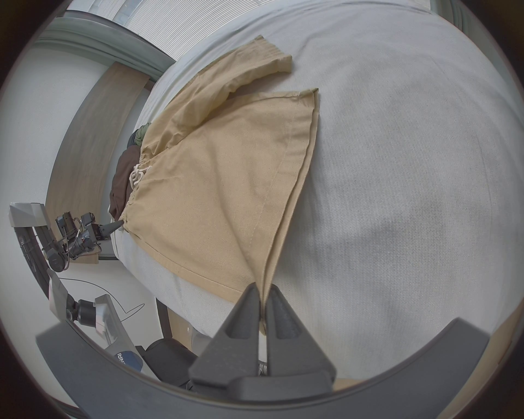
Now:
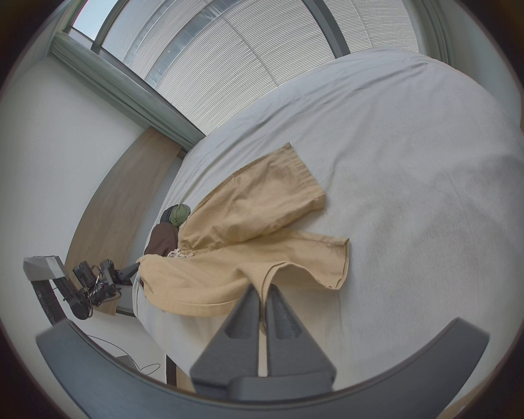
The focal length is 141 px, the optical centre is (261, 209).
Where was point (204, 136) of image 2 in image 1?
[174, 61]
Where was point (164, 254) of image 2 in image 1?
[129, 176]
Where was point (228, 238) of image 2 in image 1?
[185, 123]
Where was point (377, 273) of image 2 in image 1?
[356, 117]
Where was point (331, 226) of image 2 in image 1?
[297, 82]
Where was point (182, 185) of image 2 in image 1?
[149, 110]
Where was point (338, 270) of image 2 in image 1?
[304, 116]
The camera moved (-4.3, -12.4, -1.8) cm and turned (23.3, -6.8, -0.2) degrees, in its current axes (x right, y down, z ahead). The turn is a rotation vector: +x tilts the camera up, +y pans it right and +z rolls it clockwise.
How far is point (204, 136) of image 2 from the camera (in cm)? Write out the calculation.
Same point in image 1: (174, 61)
Lens distortion: too large to triangulate
Depth by eye ~ 121.8 cm
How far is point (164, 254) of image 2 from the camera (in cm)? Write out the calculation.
Same point in image 1: (129, 176)
Lens distortion: too large to triangulate
Depth by eye ~ 46.0 cm
